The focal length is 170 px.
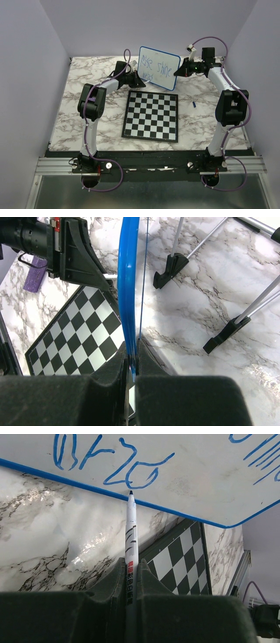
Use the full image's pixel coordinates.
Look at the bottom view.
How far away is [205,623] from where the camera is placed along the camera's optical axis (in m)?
0.031

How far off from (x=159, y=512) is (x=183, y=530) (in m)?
0.051

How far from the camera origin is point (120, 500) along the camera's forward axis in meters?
0.200

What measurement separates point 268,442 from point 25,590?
0.723ft

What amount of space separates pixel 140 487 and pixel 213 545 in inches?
13.65

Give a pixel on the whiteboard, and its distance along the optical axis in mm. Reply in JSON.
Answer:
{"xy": [196, 473], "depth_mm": 147}

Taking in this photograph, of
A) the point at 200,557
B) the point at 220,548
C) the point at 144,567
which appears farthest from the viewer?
the point at 220,548

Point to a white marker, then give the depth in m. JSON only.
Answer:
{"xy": [131, 534], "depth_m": 0.133}

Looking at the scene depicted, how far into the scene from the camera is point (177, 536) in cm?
25.9

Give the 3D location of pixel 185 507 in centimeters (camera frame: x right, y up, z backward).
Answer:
(5.0, 3.4, -19.0)

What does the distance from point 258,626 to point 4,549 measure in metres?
0.611

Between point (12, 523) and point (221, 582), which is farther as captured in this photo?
point (221, 582)

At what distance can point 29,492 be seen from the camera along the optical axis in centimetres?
13.2

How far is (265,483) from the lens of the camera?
0.175 meters

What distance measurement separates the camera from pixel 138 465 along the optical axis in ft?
0.421

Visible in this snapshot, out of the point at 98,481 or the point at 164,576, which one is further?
the point at 164,576

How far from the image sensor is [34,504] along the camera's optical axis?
0.135m

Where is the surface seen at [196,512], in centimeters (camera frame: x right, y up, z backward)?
(6.6, 3.1, -20.1)

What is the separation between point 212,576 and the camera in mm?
442
